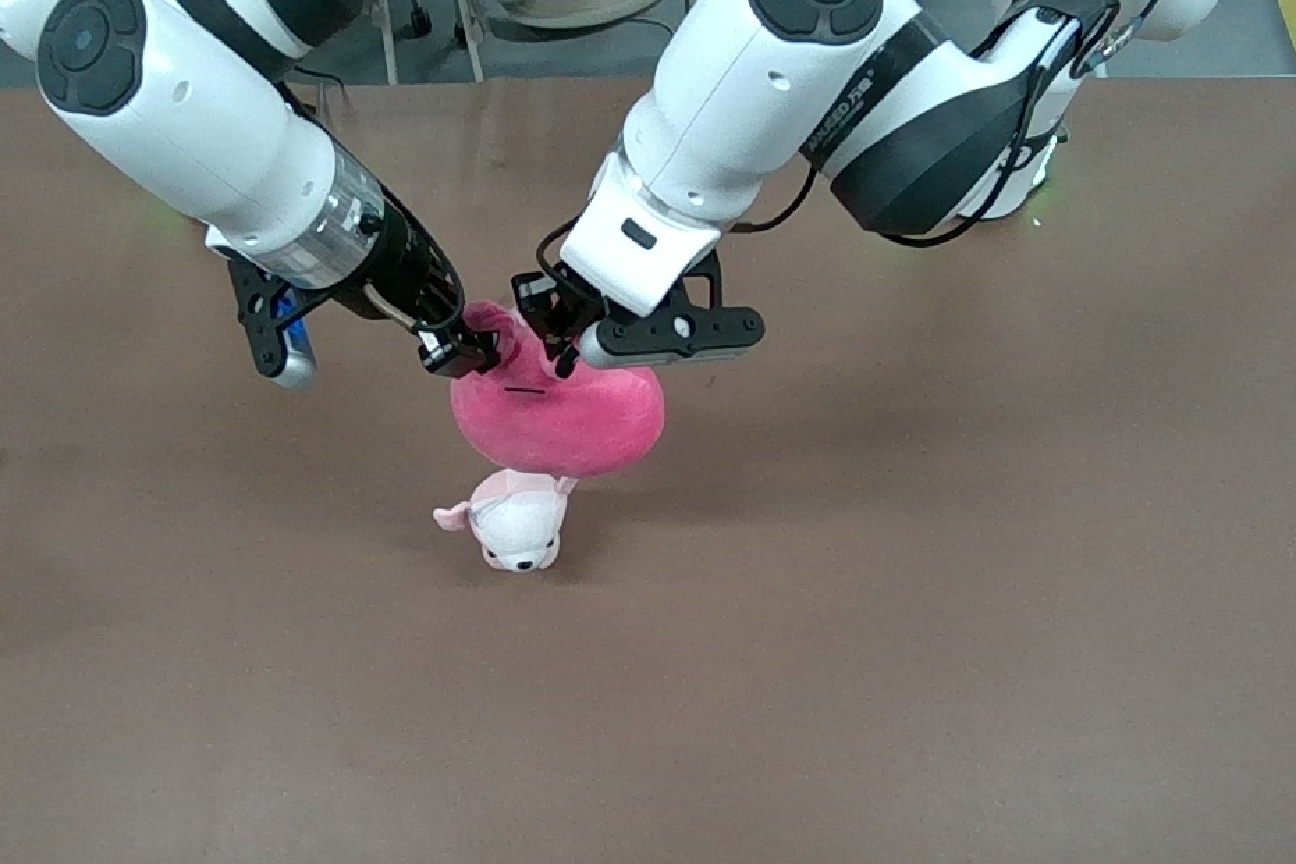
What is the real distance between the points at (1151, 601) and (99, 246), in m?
1.447
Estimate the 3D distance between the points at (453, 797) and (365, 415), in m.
0.494
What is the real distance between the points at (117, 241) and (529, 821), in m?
0.969
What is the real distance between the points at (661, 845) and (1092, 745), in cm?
49.4
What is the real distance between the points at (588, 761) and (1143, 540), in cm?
71.8
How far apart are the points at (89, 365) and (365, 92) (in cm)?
56.4
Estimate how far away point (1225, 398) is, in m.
1.175
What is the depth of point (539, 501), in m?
0.957
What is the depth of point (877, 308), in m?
1.234
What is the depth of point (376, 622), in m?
1.095
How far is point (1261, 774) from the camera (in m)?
1.009
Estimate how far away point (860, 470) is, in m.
1.150
